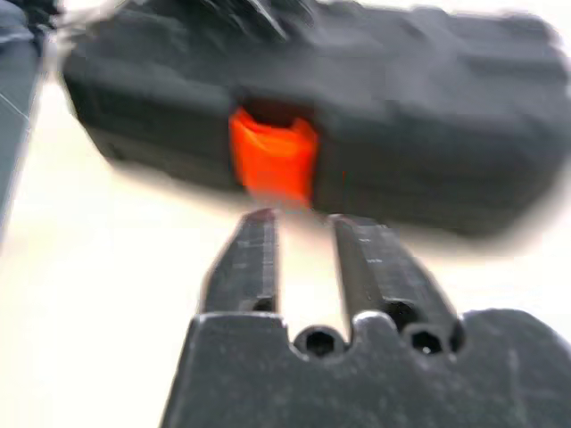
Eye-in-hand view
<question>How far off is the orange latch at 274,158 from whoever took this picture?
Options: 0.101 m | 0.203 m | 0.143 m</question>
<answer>0.143 m</answer>
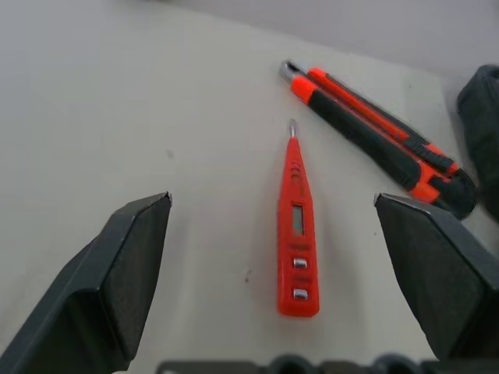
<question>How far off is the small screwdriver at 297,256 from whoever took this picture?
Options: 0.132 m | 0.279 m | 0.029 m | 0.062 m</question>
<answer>0.132 m</answer>
